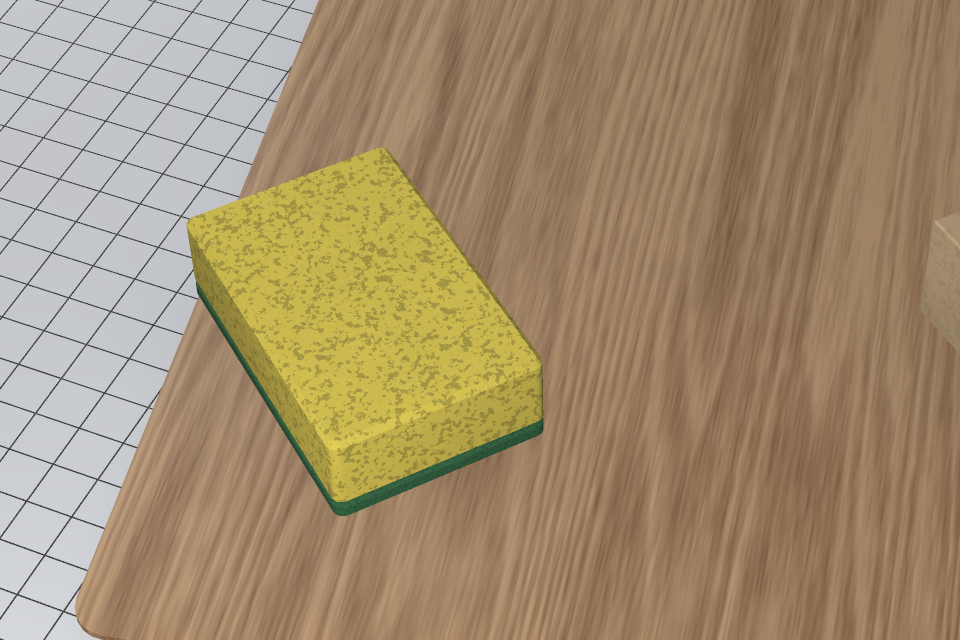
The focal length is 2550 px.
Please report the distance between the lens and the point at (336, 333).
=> Roughly 0.802 meters.
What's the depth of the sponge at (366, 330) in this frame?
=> Estimated at 0.802 meters.
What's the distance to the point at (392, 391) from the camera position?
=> Somewhere near 0.785 meters.
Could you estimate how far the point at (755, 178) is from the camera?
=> 0.894 meters.
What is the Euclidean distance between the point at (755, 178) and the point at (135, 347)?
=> Close to 0.224 meters.
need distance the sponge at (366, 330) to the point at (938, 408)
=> 0.185 meters or so.
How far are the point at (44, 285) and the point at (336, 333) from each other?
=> 0.126 meters or so.
